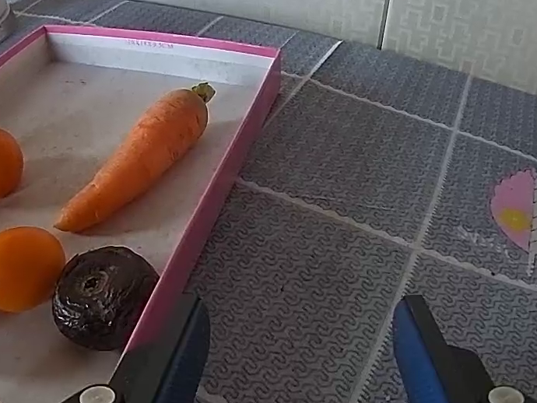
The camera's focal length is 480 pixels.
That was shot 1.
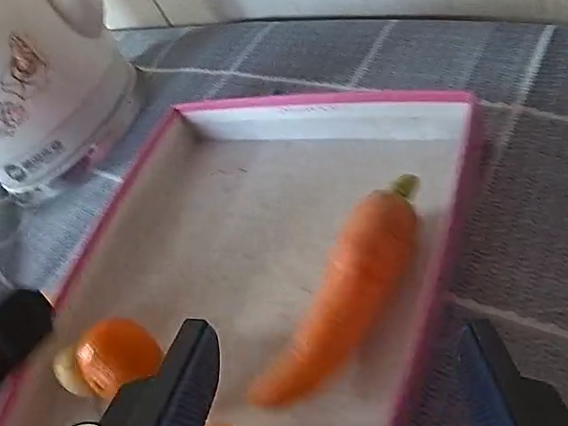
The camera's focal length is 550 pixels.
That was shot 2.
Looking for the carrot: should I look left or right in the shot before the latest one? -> Left
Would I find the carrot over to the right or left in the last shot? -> Right
